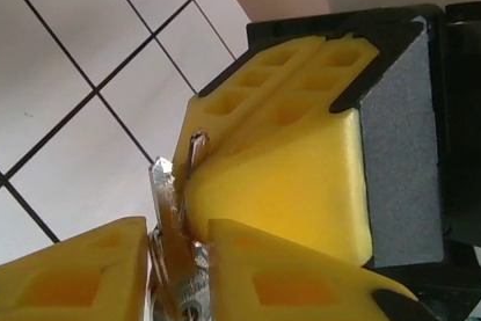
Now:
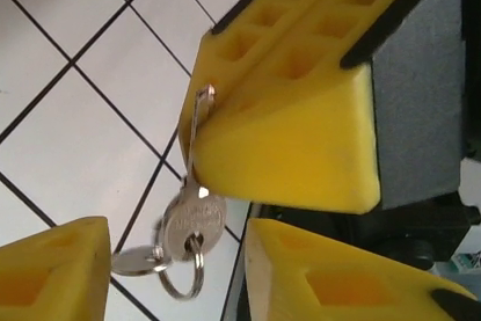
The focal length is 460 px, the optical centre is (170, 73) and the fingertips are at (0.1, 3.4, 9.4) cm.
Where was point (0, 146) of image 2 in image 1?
[21, 169]
